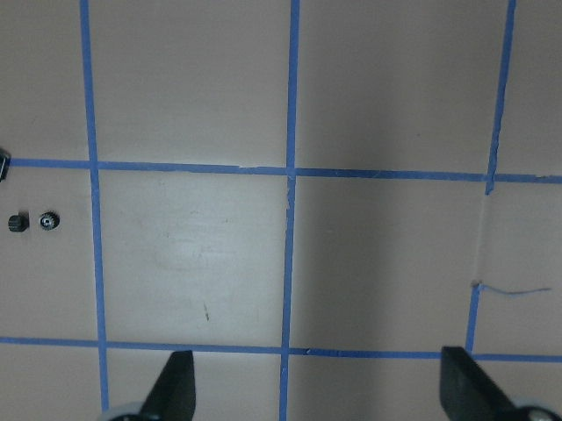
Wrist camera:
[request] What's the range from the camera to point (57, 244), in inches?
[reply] 20.2 inches
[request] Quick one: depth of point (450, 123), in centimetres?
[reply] 48.4 centimetres
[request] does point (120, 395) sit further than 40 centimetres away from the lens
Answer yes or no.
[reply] yes
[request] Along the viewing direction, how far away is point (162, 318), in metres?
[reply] 0.531 metres
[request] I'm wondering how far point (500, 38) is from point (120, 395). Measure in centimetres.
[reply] 65.5 centimetres
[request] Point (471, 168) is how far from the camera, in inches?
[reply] 19.4 inches
